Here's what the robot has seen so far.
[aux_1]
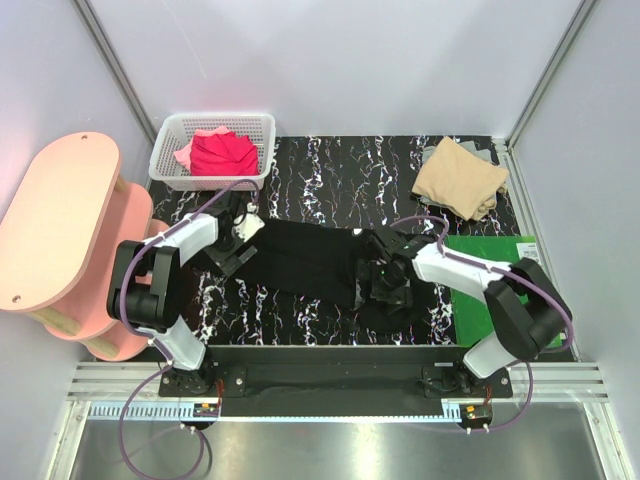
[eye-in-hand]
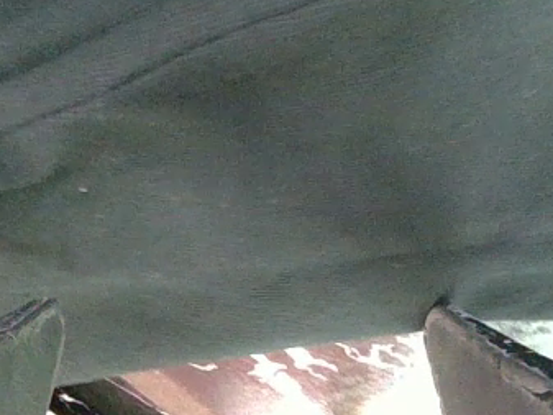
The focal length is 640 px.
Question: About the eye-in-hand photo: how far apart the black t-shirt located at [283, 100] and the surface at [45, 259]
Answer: 3.1 in

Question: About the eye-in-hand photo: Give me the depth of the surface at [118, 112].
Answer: 4.7 in

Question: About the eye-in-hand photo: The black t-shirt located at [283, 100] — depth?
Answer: 4.6 in

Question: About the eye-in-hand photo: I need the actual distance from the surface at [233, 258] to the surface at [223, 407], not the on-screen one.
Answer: 3.5 in

